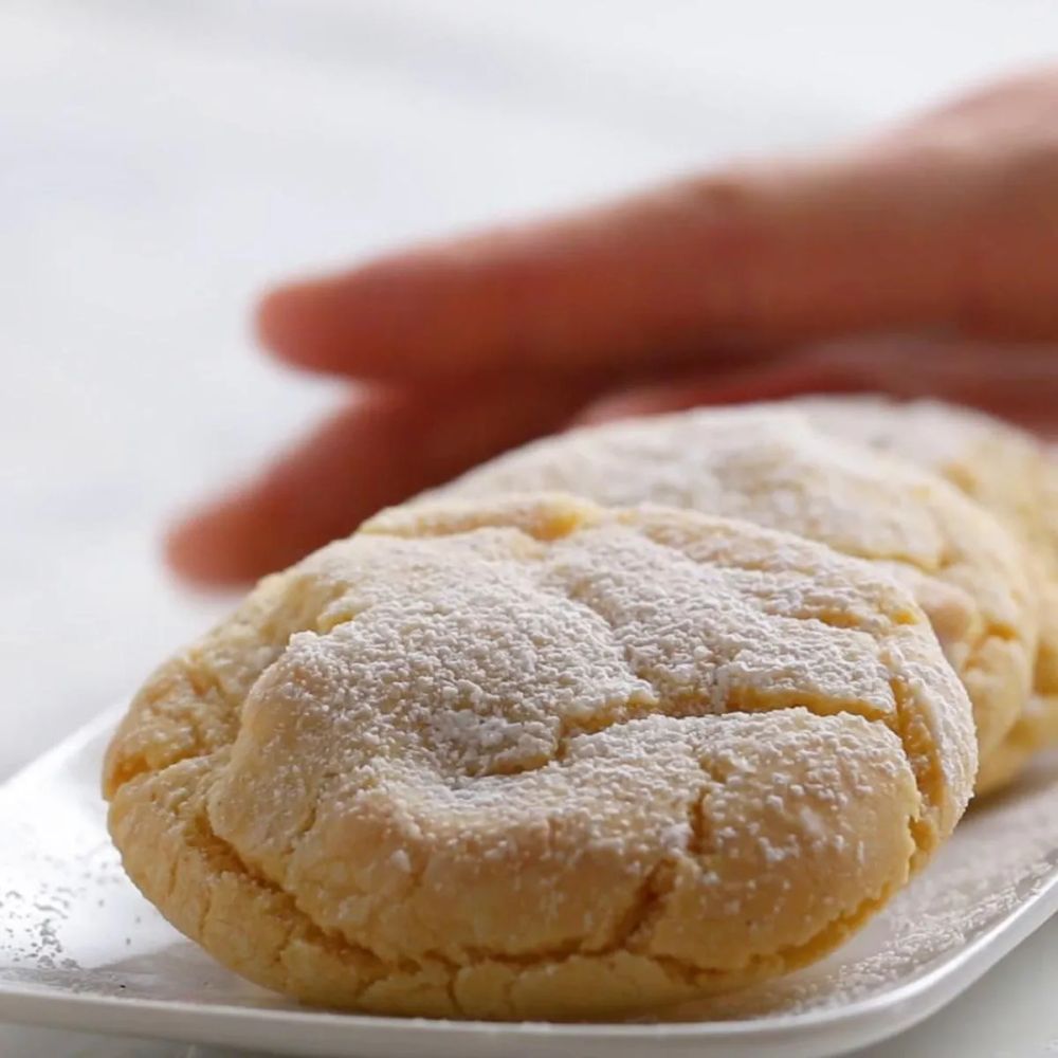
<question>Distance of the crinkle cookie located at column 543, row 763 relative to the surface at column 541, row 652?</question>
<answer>1.2 centimeters</answer>
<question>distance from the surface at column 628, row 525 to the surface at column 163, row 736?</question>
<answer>5.0 centimeters</answer>
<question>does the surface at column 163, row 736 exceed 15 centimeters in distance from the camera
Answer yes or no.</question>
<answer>yes</answer>
